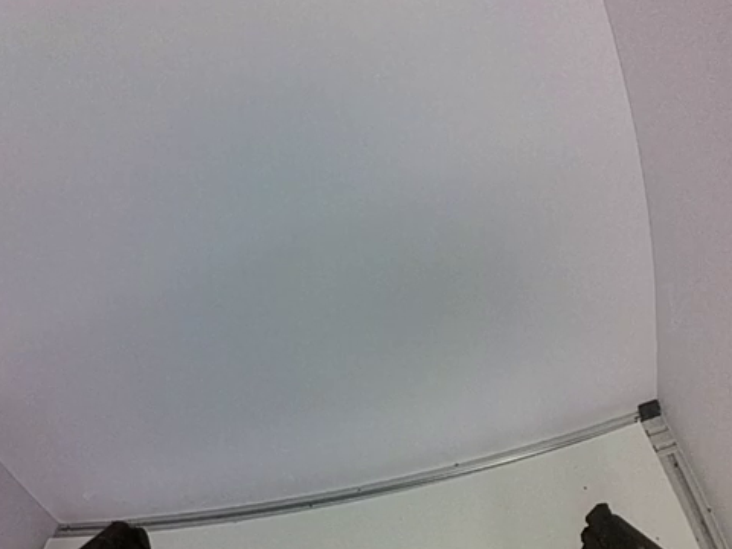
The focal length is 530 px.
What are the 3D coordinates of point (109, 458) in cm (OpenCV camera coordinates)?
(-43.2, 30.6, 77.3)

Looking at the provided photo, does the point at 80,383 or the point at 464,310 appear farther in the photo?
the point at 80,383

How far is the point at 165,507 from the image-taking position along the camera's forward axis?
32.43 inches

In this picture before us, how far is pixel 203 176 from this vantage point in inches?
21.20

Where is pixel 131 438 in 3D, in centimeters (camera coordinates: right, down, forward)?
(-36.8, 25.6, 74.3)

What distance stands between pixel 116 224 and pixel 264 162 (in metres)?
0.200

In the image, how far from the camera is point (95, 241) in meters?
0.582

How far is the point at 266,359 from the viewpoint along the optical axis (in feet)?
2.134

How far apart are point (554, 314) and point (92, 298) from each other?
1.911 ft

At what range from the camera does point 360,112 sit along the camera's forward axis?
50.1 centimetres

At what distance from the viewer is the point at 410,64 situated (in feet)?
1.562

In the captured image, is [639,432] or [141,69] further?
[639,432]

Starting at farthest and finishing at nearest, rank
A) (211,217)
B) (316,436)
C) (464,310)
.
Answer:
(316,436)
(464,310)
(211,217)

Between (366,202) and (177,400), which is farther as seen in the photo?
(177,400)

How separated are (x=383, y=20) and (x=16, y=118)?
43.4 cm

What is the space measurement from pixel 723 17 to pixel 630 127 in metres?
0.237

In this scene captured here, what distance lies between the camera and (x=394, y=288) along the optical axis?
594 millimetres

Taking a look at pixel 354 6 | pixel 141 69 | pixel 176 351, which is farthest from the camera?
pixel 176 351

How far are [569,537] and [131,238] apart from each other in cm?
63.0

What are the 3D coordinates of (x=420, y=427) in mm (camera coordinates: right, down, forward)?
(74, 209, 695)

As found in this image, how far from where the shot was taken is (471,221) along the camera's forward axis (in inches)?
21.72

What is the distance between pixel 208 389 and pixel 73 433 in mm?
296

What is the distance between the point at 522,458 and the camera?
67.9 cm
